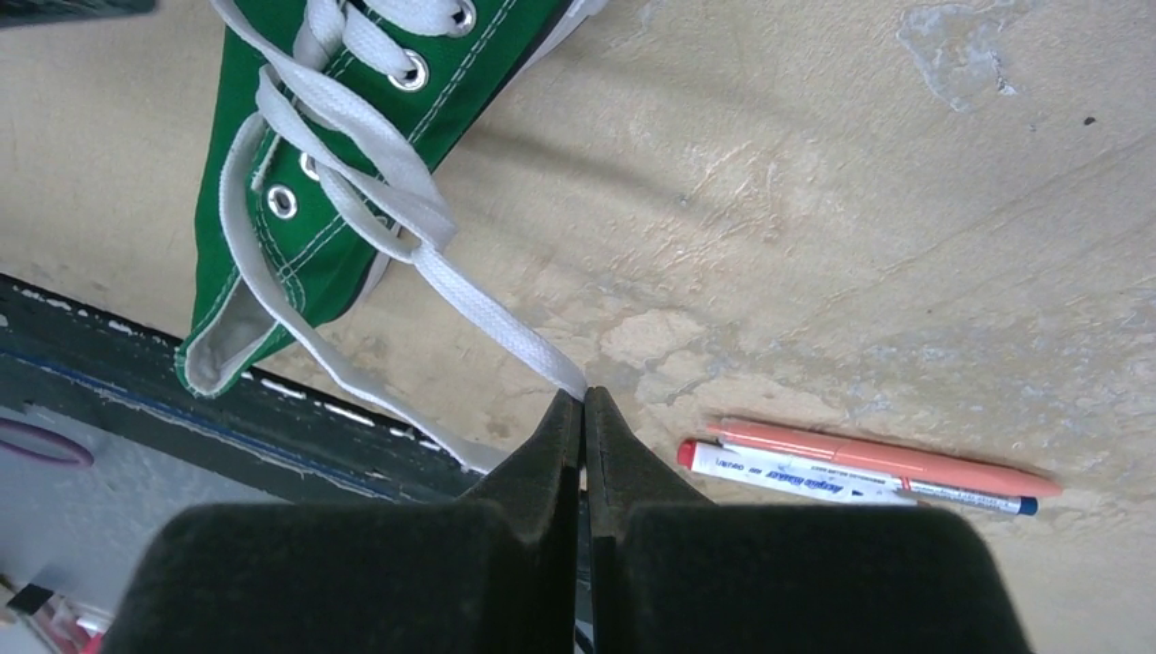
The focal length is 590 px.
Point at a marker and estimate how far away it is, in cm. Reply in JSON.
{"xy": [908, 463], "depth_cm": 24.3}
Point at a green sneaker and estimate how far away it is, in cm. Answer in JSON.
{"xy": [363, 78], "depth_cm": 14.0}
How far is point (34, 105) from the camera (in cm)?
24.0
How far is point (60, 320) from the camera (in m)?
0.328
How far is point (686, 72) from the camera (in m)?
0.176
